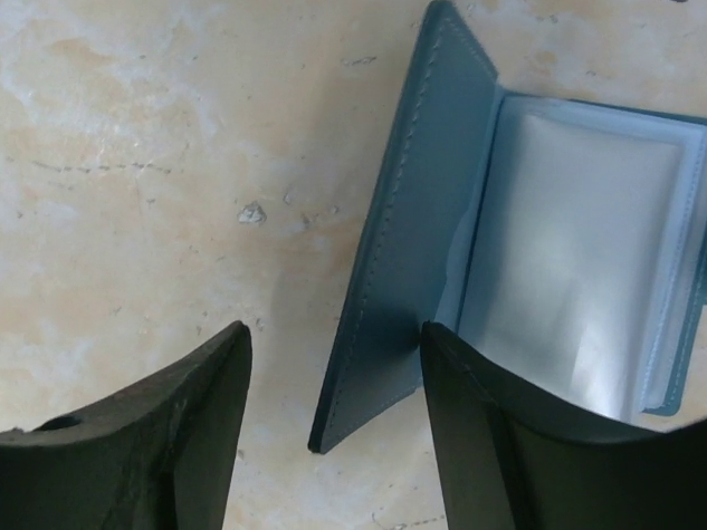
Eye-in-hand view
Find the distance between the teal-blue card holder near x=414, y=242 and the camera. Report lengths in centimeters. Estimated at 12.8 cm.
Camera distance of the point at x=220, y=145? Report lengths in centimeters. Close to 16.8 cm.
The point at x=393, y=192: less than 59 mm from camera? no
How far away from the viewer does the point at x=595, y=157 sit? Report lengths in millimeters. Somewhere near 146 mm.
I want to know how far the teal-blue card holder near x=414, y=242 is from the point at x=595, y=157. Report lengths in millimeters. roughly 66 mm
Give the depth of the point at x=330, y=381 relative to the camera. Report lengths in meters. Maybe 0.114 m.
